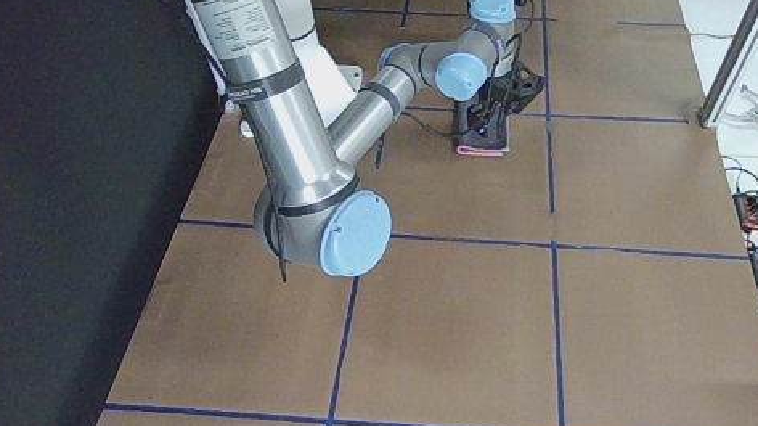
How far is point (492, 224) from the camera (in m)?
1.265
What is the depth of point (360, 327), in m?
1.126
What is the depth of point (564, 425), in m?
1.017
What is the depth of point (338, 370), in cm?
107.7
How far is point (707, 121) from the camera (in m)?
1.414
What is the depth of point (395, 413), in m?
1.027
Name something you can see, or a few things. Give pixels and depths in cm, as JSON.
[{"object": "pink towel", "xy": [464, 150], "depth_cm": 139.0}, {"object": "orange black connector box", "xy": [749, 206], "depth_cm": 137.8}]
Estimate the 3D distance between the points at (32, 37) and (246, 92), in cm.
47.4
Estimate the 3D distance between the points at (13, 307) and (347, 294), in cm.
53.7
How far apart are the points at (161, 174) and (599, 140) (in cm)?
102.9
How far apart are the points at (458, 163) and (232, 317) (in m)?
0.598
